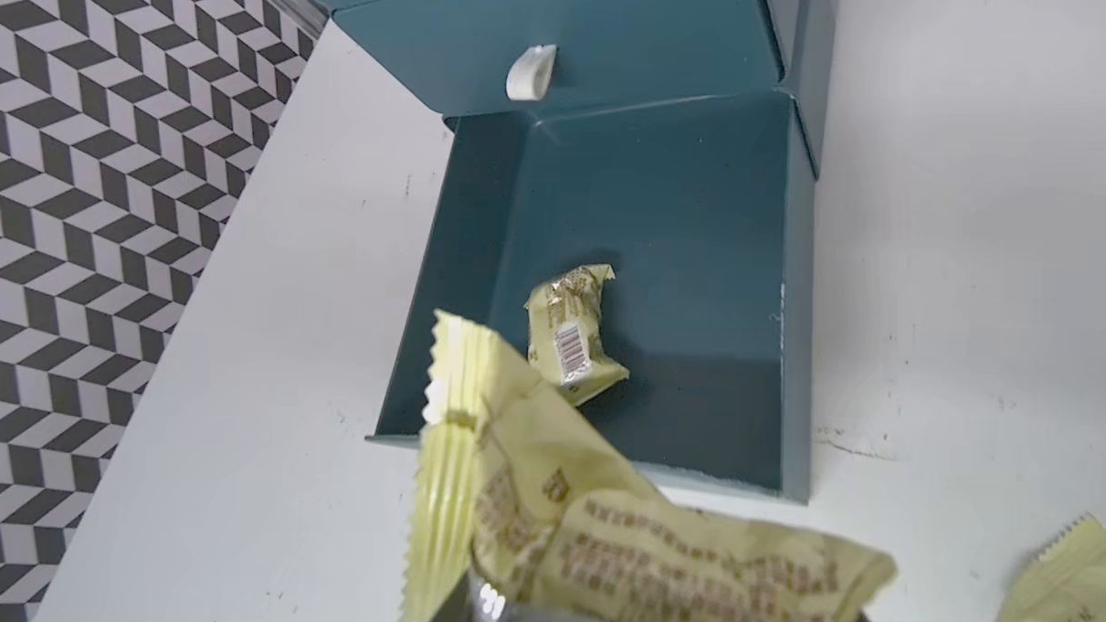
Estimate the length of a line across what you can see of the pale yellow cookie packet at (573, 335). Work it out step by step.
Actual span ≈ 6.1 cm
Edges: (565, 273), (583, 401)
Span in pixels = sqrt((583 - 565)^2 + (401 - 273)^2) = 129 px
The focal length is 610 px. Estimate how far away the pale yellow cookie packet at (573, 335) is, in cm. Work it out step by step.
Distance from the camera = focal length * actual span / span in pixels = 610 * 6.1 / 129 = 28.8 cm
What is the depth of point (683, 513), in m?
0.075
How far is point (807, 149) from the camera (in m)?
0.288
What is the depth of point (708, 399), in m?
0.289
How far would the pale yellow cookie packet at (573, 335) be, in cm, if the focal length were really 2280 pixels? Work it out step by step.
Distance from the camera = focal length * actual span / span in pixels = 2280 * 6.1 / 129 = 107.8 cm
